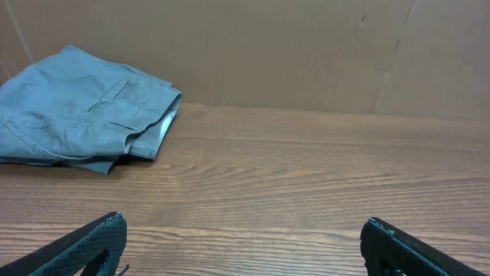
camera to the grey shorts at (89, 110) distance pls
Answer in millimeters. Roughly is fine. Format: JSON
Answer:
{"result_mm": 396}
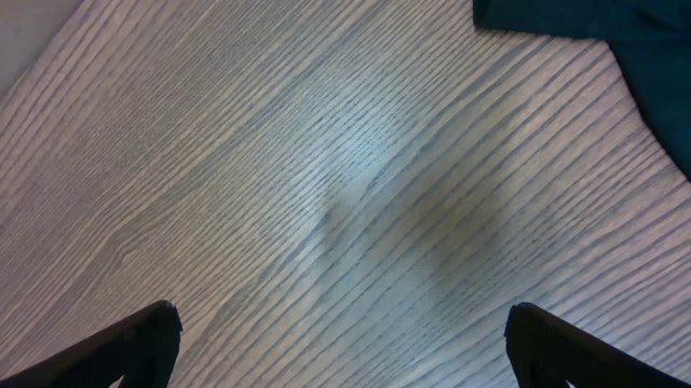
camera to the dark cloth at (644, 26) distance pls
Answer in millimeters. Roughly is fine. Format: JSON
Answer:
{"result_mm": 208}
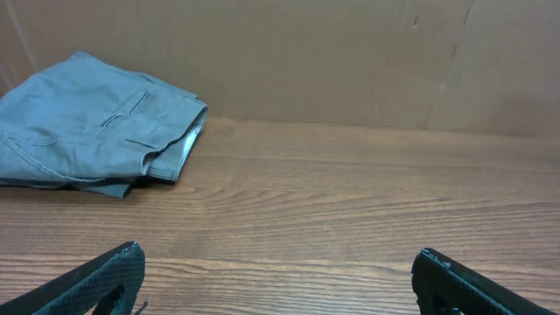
camera to the grey shorts at (101, 125) distance pls
Answer in millimeters. Roughly is fine. Format: JSON
Answer:
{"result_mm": 398}
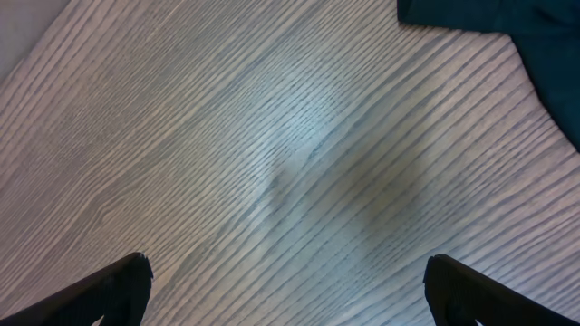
camera to the dark cloth at (540, 22) distance pls
Answer in millimeters. Roughly is fine. Format: JSON
Answer:
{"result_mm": 208}
